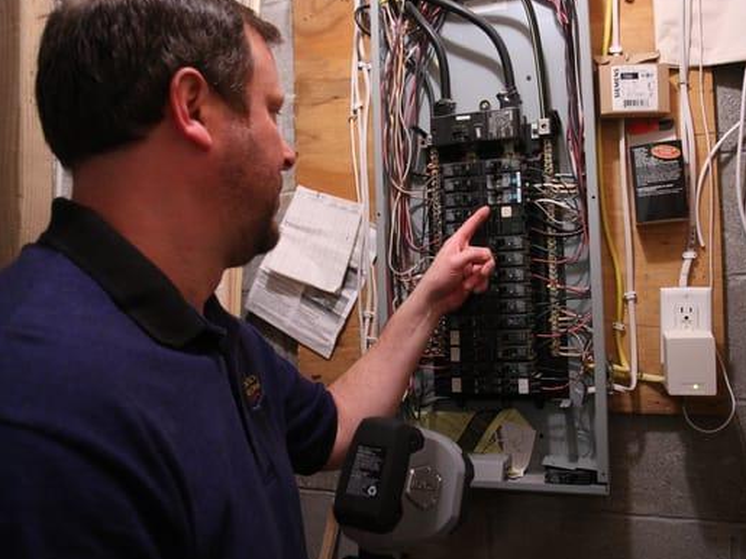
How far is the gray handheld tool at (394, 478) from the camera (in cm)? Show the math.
Edge pixels: (337, 485), (468, 485)
Real size across the line of sight ≈ 20.9 cm
Size in pixels = 468 − 337 = 131 px
Focal length ≈ 560 px
Distance from the camera = focal length × real size ÷ size in pixels = 560 × 20.9 ÷ 131 = 89.3 cm
